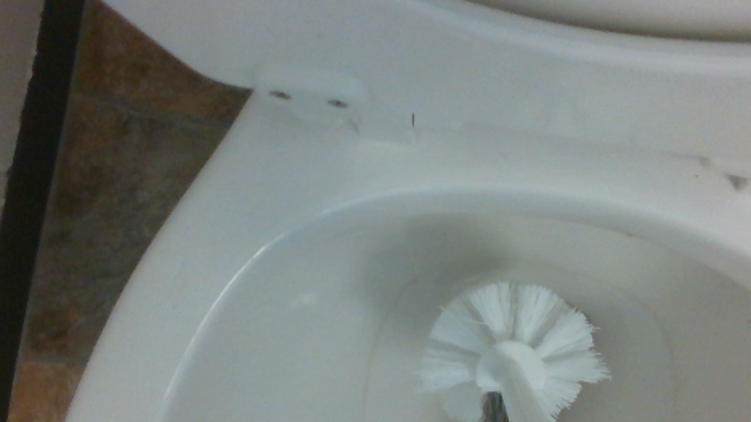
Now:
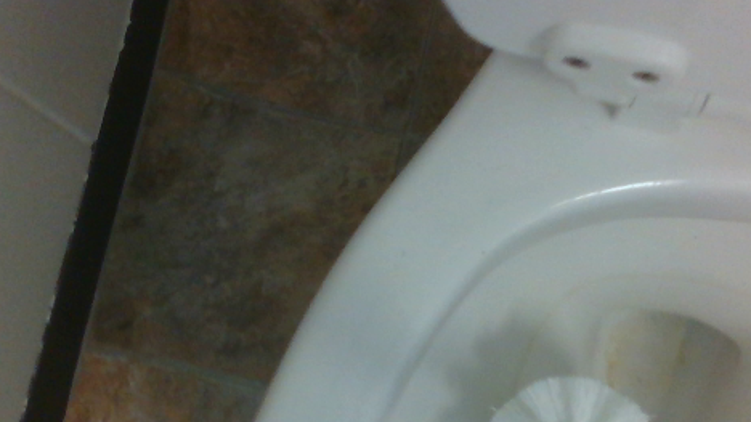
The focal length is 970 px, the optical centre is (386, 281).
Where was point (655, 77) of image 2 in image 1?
[344, 104]
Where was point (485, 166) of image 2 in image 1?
[254, 183]
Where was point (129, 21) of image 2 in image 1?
[34, 53]
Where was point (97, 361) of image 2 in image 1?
[34, 369]
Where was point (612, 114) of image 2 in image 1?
[357, 132]
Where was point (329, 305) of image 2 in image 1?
[122, 315]
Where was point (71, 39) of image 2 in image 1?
out of view
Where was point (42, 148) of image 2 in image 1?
out of view
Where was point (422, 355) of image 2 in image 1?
[209, 354]
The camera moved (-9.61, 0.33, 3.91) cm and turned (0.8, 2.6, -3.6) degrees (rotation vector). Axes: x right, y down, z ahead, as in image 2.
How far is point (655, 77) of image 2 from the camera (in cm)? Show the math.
In image 1: (344, 104)
Lens distortion: small
Corrected for the turn = (344, 104) rotated by (-0.8, -2.6, 3.6) degrees = (311, 114)
Shift in x = 311 - 655 = -344 px
Pixels from centre = 311 - 386 = -75 px
Depth = (focal length * move right - pixels from centre * move ahead) / shift = (970 * (-9.61) - (-75) * 3.91) / (-344) = (-9321.7 - (-293.25)) / (-344) = -9028.45 / (-344) = 26.2 cm
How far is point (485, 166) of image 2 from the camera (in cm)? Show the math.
In image 1: (254, 183)
Lens distortion: small
Corrected for the turn = (254, 183) rotated by (-0.8, -2.6, 3.6) degrees = (215, 186)
Shift in x = 215 - 485 = -270 px
Pixels from centre = 215 - 386 = -171 px
Depth = (focal length * move right - pixels from centre * move ahead) / shift = (970 * (-9.61) - (-171) * 3.91) / (-270) = (-9321.7 - (-668.61)) / (-270) = -8653.09 / (-270) = 32.0 cm
